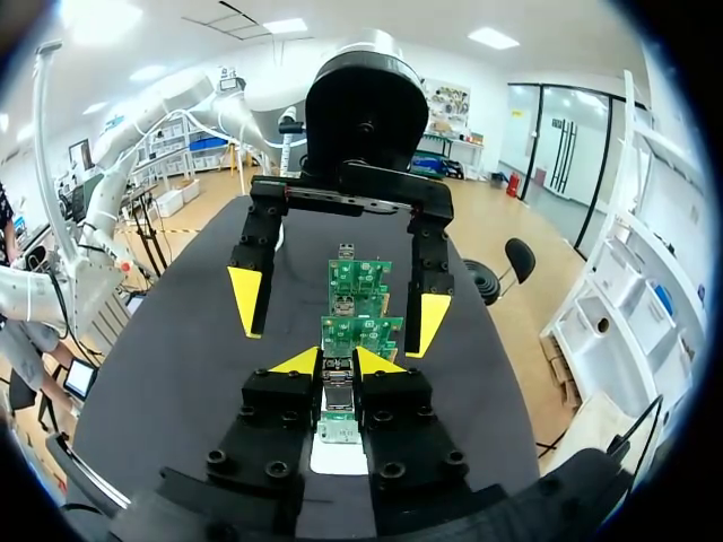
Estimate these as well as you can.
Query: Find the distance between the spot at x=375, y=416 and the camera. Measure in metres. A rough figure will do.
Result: 0.06 metres
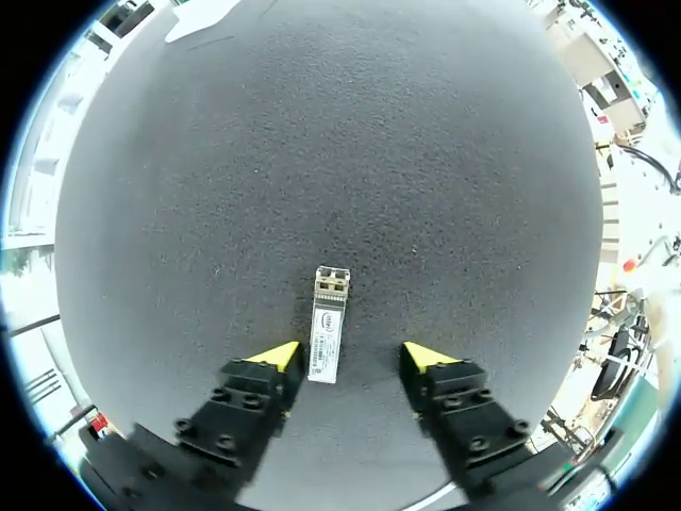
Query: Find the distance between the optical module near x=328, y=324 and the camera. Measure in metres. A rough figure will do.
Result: 0.09 metres
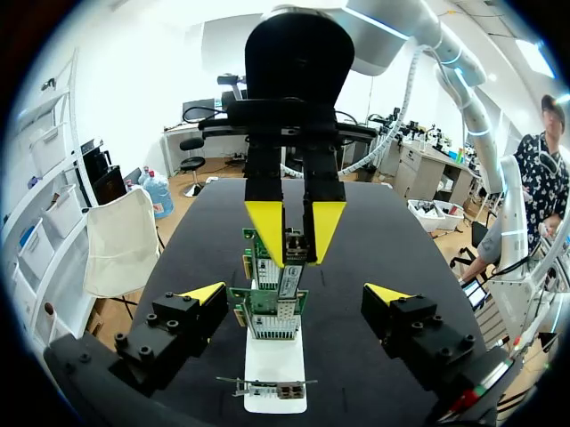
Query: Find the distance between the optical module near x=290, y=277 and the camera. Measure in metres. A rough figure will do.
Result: 0.13 metres
